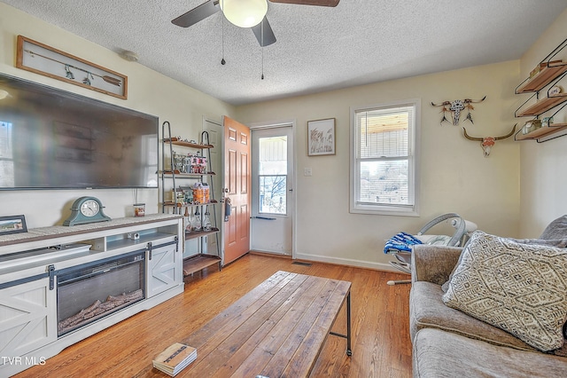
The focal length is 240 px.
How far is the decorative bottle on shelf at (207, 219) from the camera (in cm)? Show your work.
Edge pixels: (204, 205), (207, 230)
Actual size ≈ 36.1 cm
Size in the image = √((207 - 204)² + (230 - 205)²) = 25 px
Distance from the camera = focal length × actual size / size in the image = 240 × 36.1 / 25 = 346.6 cm
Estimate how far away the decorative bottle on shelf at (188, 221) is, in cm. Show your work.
Edge pixels: (187, 206), (187, 233)
Actual size ≈ 34.7 cm
Size in the image = 233 - 206 = 27 px
Distance from the camera = focal length × actual size / size in the image = 240 × 34.7 / 27 = 308.4 cm
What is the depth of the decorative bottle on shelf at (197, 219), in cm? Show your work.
Edge pixels: (196, 206), (196, 230)
Actual size ≈ 34.2 cm
Size in the image = 230 - 206 = 24 px
Distance from the camera = focal length × actual size / size in the image = 240 × 34.2 / 24 = 342.0 cm
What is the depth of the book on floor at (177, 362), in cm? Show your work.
Edge pixels: (160, 371), (190, 346)
Actual size ≈ 14.8 cm
Size in the image = √((190 - 160)² + (371 - 346)²) = 39 px
Distance from the camera = focal length × actual size / size in the image = 240 × 14.8 / 39 = 91.1 cm
